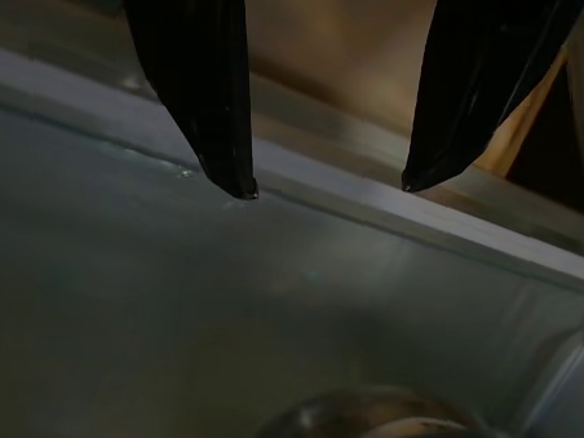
Estimate the camera's range to point (465, 308). (in cm) Spell it out.
Answer: thirty centimetres
How far is point (365, 231) from me, looking through this camera (cm)? Spell it out.
Answer: twenty-six centimetres
distance camera point (417, 151)
(in cm) Spell it out.
Answer: ten centimetres
depth from camera for point (512, 335)
(in cm) Spell it out.
Answer: thirty-two centimetres
Point (473, 357) is further than point (25, 163) by how much (cm)? Spell it out.
Answer: twelve centimetres
Can you tell how far point (483, 343) is from the camera (cm)? Spell it out.
Answer: thirty-two centimetres
What is the Euclidean distance between point (365, 231) and point (465, 308) (cm)? Spell it out.
Answer: nine centimetres
